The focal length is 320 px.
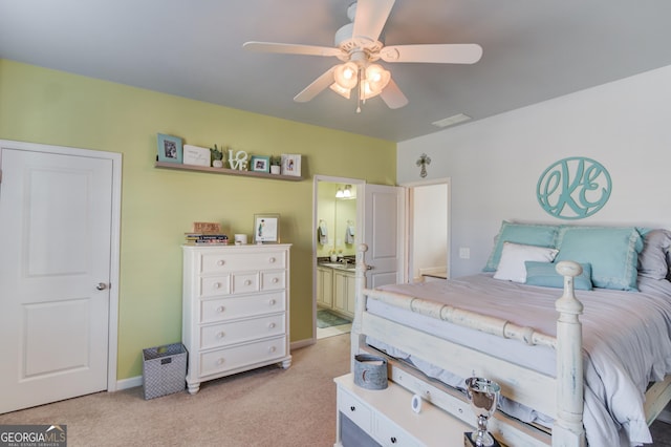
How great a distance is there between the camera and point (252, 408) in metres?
2.42

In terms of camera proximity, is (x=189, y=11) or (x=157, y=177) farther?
(x=157, y=177)

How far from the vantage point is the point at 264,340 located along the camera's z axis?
301cm

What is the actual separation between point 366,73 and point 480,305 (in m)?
1.43

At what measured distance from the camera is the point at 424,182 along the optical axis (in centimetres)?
420

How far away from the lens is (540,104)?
3047 millimetres

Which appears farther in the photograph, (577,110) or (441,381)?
(577,110)

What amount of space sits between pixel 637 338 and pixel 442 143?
291 centimetres

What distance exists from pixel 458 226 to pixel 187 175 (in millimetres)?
2992

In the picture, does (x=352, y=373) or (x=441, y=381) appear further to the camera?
(x=352, y=373)

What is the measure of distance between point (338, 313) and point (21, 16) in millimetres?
4490

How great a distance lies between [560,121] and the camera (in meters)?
2.92

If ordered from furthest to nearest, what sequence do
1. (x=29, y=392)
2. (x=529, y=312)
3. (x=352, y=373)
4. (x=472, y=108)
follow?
(x=472, y=108) > (x=29, y=392) > (x=352, y=373) > (x=529, y=312)

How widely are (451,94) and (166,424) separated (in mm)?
3447

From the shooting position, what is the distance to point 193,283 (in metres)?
2.67

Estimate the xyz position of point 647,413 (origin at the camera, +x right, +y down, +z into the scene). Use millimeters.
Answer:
(1550, 945, 1590)

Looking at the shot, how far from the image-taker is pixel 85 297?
260 cm

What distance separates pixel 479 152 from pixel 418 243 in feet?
5.48

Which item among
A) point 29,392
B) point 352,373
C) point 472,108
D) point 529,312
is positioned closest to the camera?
point 529,312

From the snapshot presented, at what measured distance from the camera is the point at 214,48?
2.20 meters

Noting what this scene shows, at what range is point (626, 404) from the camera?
1112mm

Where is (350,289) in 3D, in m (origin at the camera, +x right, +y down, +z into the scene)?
(0.22, 0.95, 4.65)

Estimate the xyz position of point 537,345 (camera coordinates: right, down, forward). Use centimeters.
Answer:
(80, 49, 128)
